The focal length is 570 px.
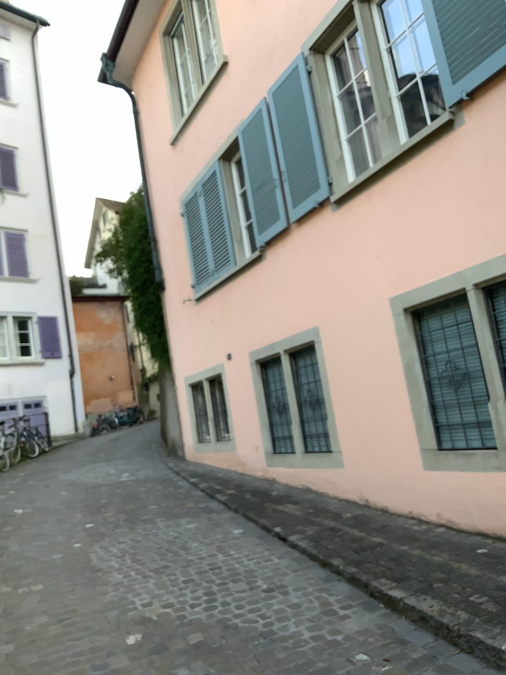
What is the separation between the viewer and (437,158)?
414cm

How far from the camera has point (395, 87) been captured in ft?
14.8

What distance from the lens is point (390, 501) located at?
490 cm

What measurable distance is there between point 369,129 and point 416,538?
329 centimetres

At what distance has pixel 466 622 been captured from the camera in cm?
286

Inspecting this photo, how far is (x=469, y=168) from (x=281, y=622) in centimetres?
313

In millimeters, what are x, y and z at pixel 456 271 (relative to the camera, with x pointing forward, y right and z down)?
(4066, 1444, -457)

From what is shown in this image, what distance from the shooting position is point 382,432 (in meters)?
4.95

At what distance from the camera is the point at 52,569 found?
4.38 meters

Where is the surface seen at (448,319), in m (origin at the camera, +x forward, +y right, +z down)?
(4.31, 1.47, -0.13)

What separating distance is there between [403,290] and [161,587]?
2829mm

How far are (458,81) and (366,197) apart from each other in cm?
123

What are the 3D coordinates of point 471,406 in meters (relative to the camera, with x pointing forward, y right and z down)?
(4.12, 1.58, 0.51)

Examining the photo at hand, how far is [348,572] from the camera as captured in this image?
374 centimetres

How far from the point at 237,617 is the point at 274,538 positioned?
4.58ft

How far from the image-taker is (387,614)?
3.17 m

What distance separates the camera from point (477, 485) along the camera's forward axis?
404 centimetres

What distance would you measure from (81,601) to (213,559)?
1.01m
